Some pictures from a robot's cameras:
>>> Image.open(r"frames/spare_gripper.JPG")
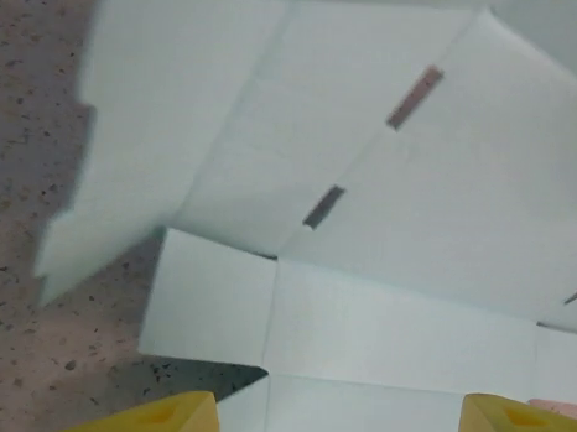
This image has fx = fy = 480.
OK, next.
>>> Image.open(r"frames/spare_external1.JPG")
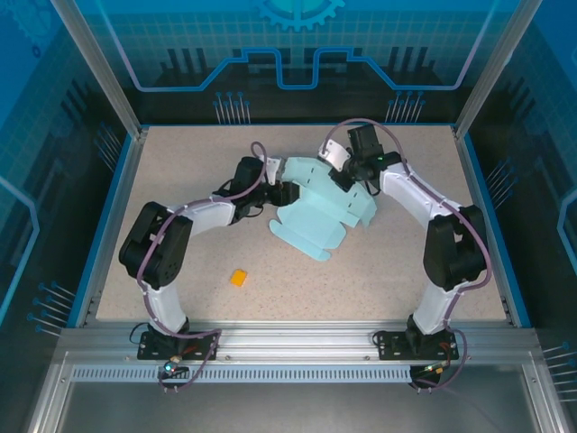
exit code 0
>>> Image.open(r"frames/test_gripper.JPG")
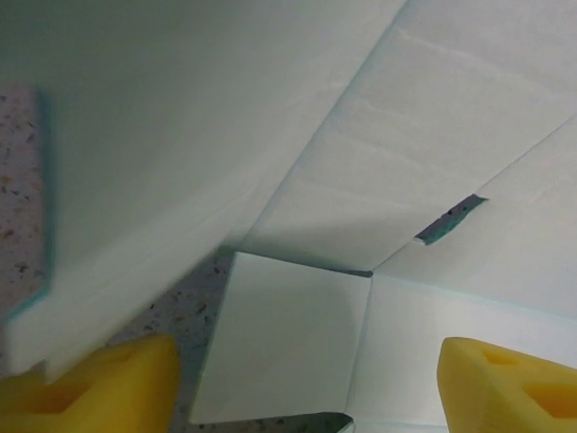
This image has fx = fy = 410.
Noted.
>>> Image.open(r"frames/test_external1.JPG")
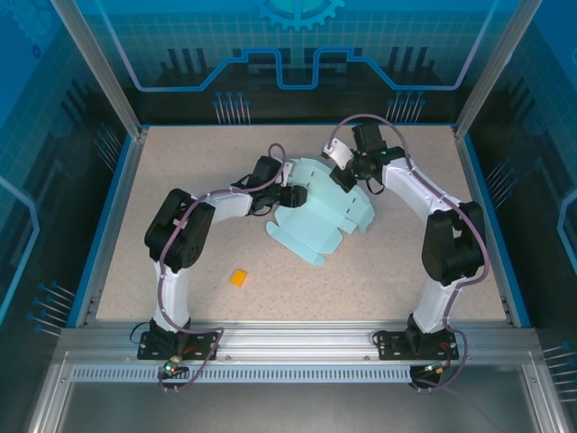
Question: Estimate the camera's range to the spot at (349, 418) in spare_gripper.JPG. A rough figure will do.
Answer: approx. 18 cm

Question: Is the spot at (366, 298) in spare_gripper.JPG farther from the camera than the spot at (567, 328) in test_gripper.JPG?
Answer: yes

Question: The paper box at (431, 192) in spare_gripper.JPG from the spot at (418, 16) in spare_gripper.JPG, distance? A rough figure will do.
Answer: approx. 6 cm

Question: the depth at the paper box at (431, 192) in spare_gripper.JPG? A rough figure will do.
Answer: approx. 15 cm

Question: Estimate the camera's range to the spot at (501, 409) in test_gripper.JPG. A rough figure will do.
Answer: approx. 6 cm

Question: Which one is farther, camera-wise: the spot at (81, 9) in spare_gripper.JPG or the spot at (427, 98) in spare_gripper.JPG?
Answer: the spot at (81, 9) in spare_gripper.JPG

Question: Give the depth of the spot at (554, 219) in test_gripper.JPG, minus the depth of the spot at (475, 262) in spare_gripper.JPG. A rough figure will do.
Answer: -8 cm

